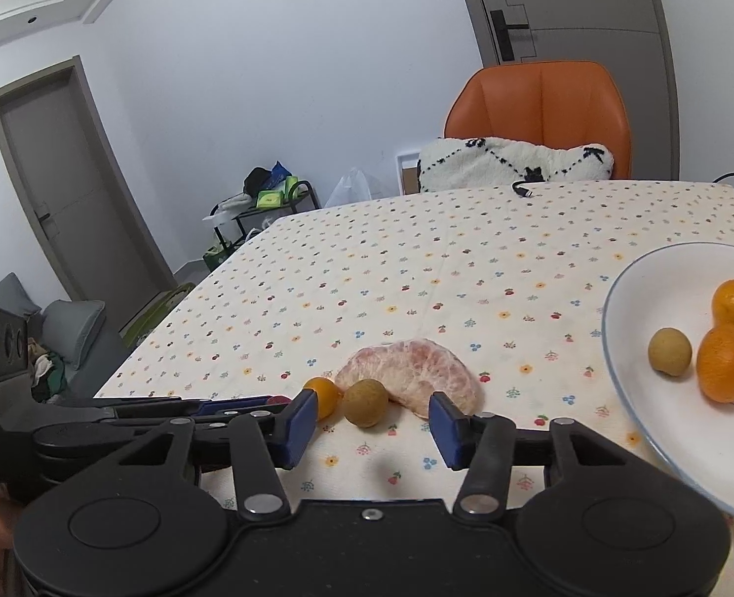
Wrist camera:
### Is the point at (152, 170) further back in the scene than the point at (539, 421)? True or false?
True

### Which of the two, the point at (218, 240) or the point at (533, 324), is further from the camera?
The point at (218, 240)

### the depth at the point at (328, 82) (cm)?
Approximately 160 cm

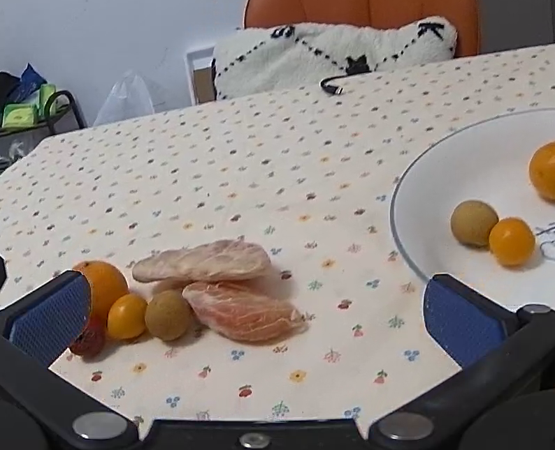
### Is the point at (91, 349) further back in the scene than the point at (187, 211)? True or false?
False

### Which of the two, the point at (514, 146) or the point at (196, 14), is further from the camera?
The point at (196, 14)

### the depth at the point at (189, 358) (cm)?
Approximately 28 cm

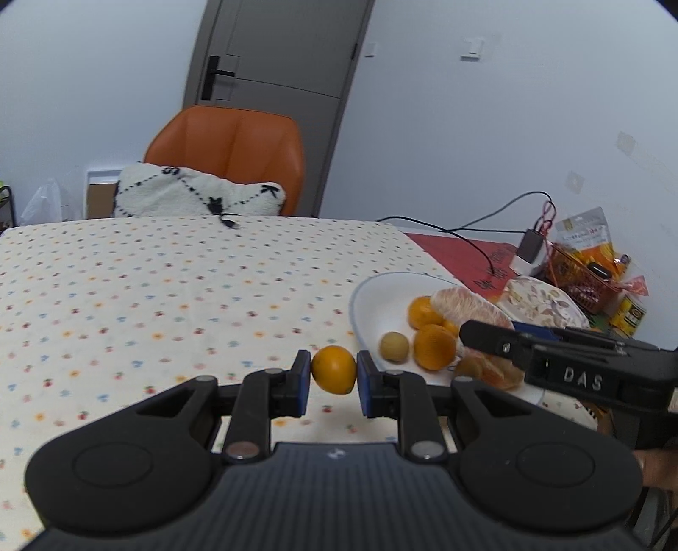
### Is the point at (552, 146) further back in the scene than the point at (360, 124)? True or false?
False

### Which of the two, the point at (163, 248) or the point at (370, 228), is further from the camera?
The point at (370, 228)

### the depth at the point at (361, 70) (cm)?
Approximately 148 cm

